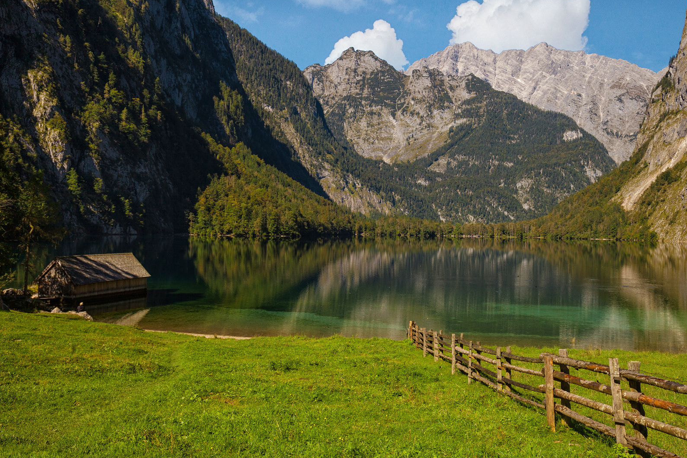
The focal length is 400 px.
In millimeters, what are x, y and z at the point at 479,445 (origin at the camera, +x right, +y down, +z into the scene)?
(3932, 6256, 11473)

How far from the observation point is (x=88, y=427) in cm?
1225

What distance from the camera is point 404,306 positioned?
60.0 meters

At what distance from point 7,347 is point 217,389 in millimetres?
10735

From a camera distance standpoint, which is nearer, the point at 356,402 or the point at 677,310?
the point at 356,402

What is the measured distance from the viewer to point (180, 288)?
2658 inches

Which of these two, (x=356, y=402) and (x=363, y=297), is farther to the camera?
(x=363, y=297)

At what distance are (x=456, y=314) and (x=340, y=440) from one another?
47.0m

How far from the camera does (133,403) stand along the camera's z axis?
577 inches

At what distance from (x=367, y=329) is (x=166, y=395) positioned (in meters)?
31.6

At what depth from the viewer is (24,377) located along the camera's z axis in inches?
620

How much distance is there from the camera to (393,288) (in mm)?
77607

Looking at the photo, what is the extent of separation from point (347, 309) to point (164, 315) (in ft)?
79.3

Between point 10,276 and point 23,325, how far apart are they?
2638 centimetres

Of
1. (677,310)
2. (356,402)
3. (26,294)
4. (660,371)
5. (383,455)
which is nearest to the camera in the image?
(383,455)

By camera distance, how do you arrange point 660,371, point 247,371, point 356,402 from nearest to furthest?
point 356,402
point 247,371
point 660,371

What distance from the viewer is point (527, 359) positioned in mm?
14433

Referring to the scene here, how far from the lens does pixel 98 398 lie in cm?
1505

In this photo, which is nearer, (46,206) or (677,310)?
(46,206)

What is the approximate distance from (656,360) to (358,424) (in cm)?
2537

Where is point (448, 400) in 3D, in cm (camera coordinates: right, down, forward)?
(416, 679, 1572)

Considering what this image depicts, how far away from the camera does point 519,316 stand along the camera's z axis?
55091 mm

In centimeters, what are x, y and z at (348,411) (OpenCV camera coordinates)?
(18, 656, 1424)
